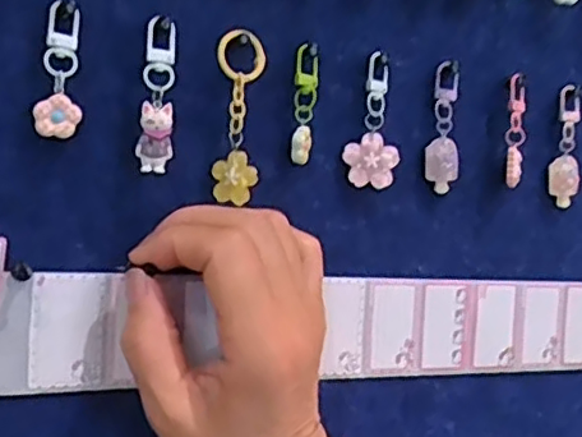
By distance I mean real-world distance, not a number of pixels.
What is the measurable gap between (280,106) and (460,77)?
0.10 metres

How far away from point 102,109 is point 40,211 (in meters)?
0.05

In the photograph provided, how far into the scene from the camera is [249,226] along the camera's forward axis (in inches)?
12.17

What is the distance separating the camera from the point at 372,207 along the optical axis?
38.5 centimetres

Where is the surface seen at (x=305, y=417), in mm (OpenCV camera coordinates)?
(6, 83, 313)

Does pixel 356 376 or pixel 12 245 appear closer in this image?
pixel 12 245

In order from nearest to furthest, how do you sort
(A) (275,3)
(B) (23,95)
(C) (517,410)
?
(B) (23,95) < (A) (275,3) < (C) (517,410)

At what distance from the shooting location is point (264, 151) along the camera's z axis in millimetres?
367

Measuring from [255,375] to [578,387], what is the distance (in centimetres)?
24.0

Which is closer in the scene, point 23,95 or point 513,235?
point 23,95

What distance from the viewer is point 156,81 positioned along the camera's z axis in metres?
0.33

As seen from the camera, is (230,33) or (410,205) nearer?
(230,33)

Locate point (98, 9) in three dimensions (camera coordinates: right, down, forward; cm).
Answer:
(-8.5, -9.2, 33.3)

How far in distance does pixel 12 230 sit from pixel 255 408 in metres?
0.13

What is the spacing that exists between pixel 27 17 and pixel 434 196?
217 mm

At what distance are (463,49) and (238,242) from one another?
0.618 ft

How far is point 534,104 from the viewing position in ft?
1.39

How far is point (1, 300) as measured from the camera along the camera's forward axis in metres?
0.32

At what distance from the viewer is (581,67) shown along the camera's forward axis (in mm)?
428

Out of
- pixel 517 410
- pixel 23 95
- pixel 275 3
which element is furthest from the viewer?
pixel 517 410

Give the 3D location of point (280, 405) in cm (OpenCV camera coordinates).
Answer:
(-0.4, 7.4, 29.4)

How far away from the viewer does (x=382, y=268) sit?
391mm

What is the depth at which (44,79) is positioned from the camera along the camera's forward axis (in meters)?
0.32
